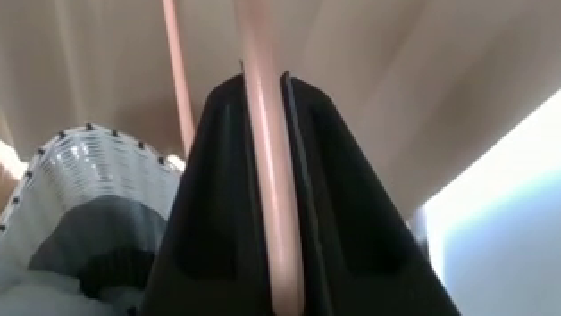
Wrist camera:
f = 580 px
- What's the distance from my viewpoint to the spot at 15,150?
[A] 61 cm
[B] 36 cm
[C] 104 cm
[D] 21 cm
- [C] 104 cm
- What's the camera depth reading for the spot at 372,56?
[A] 167 cm
[B] 22 cm
[C] 44 cm
[D] 86 cm
- [D] 86 cm
- Of the spot at 517,272 and the spot at 311,2, which has the smaller depth?
[A] the spot at 517,272
[B] the spot at 311,2
- [B] the spot at 311,2
- How far apart are the spot at 517,272 and the spot at 311,2 in real space, point to point?
[A] 103 cm
[B] 49 cm
[C] 470 cm
[D] 221 cm
- [B] 49 cm
- So is the spot at 129,268 further from the camera than 60 cm, would you say?
[A] No
[B] Yes
- [B] Yes
- At what distance from the camera does the spot at 92,199 appear?
[A] 81 cm
[B] 47 cm
[C] 27 cm
[D] 140 cm
- [A] 81 cm
